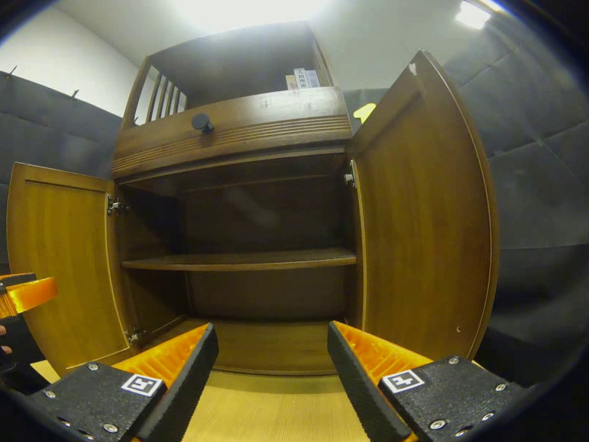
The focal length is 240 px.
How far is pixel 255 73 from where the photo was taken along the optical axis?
75.3cm

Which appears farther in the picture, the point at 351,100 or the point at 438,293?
the point at 351,100

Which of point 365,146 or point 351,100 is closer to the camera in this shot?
point 365,146

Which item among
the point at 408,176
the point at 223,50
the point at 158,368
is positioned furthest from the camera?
the point at 223,50

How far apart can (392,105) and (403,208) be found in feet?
0.542

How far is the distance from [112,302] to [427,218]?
2.224 feet

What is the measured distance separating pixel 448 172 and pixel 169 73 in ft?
3.289

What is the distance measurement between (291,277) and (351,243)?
29.6 centimetres

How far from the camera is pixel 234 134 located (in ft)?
1.418

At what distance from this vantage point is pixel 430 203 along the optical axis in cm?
23.4

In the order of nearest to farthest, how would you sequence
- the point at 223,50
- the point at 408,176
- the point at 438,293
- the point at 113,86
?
1. the point at 438,293
2. the point at 408,176
3. the point at 223,50
4. the point at 113,86

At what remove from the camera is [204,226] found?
0.801 meters

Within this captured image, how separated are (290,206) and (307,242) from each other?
14.5 cm

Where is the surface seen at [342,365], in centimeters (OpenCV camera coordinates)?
(3.0, 9.2, 10.7)

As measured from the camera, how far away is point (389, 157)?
31.7 cm

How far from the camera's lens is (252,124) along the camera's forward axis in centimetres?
43.0

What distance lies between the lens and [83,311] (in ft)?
1.059

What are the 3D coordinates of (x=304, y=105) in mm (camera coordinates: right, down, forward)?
(26, -266, 421)

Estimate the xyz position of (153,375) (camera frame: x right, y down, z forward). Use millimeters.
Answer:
(-62, 81, 70)

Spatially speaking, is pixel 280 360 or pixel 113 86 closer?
pixel 280 360

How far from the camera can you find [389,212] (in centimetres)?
34.0

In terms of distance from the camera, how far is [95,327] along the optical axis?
0.342 metres

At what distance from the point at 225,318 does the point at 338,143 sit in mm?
761
